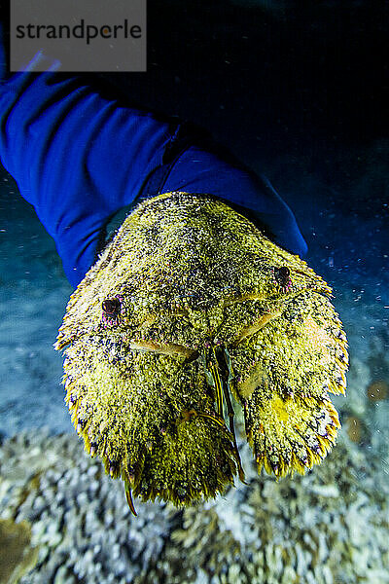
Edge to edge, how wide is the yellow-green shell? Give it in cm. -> 13.0 cm.
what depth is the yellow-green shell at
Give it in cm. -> 14.3 cm.
